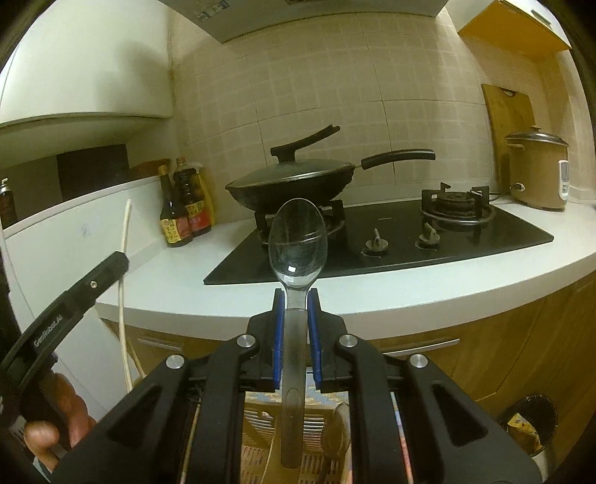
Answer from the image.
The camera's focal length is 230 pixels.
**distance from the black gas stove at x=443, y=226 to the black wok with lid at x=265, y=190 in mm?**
Approximately 387 mm

